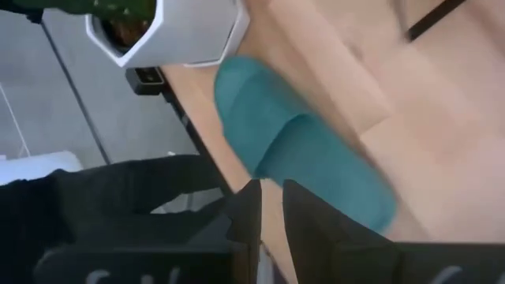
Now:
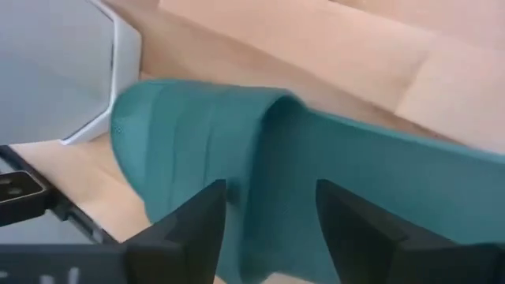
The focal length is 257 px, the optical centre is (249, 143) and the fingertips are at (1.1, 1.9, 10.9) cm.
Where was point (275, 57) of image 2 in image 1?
[317, 76]
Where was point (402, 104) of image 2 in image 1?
[364, 134]
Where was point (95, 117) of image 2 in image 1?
[210, 60]
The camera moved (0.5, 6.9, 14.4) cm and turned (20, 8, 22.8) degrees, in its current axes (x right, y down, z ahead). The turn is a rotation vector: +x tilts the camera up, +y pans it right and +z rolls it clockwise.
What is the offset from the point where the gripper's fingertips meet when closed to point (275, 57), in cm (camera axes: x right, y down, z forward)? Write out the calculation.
In image 1: (317, 76)
Lens distortion: small
Without the rotation = (317, 76) rotated by (-20, -8, -22.8) degrees = (266, 153)
Parallax in y = 153 − 57 = 96 px
Pixels from centre = 153 − 143 = 10 px
Depth = (focal length × move down − pixels from centre × move ahead) ÷ parallax = (257 × 6.9 − 10 × 14.4) ÷ 96 = (1773.3 − 144) ÷ 96 = 1629.3 ÷ 96 = 17.0 cm
Right of the camera = (x − centre x) × depth ÷ focal length = (275 − 249) × 17.0 ÷ 257 = 1.7 cm
Down from the camera = (y − centre y) × depth ÷ focal length = (57 − 143) × 17.0 ÷ 257 = -5.7 cm
From the fingertips = (right, down, depth) − fingertips = (1.7, -5.7, 17.0) − (1.1, 1.9, 10.9) = (0.6, -7.6, 6.1) cm
Between the fingers? no
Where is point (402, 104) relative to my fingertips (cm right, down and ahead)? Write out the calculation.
In image 1: (364, 134)
Lens distortion: small
Without the rotation = (364, 134) rotated by (-20, -8, -22.8) degrees = (331, 185)
Parallax in y = 185 − 104 = 81 px
Pixels from centre = 185 − 143 = 42 px
Depth = (focal length × move down − pixels from centre × move ahead) ÷ parallax = (257 × 6.9 − 42 × 14.4) ÷ 81 = (1773.3 − 604.8) ÷ 81 = 1168.5 ÷ 81 = 14.4 cm
Right of the camera = (x − centre x) × depth ÷ focal length = (402 − 249) × 14.4 ÷ 257 = 8.6 cm
Down from the camera = (y − centre y) × depth ÷ focal length = (104 − 143) × 14.4 ÷ 257 = -2.2 cm
From the fingertips = (right, down, depth) − fingertips = (8.6, -2.2, 14.4) − (1.1, 1.9, 10.9) = (7.5, -4.1, 3.5) cm
Between the fingers? no
